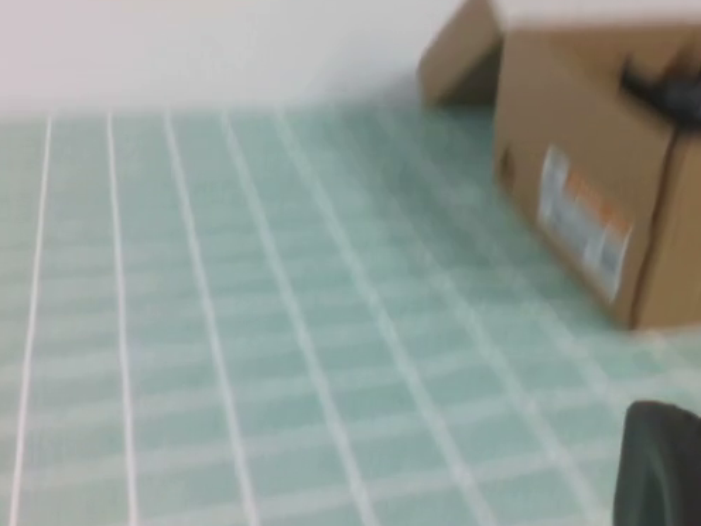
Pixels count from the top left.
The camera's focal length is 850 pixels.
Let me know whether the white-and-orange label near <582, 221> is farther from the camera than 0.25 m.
Yes.
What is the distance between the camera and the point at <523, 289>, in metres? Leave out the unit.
0.517
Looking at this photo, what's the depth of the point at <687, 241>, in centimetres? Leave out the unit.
44.5
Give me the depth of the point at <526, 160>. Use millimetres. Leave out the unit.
572
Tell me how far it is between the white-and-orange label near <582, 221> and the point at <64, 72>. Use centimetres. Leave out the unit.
46.5
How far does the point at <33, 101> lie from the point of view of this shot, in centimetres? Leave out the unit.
74.3
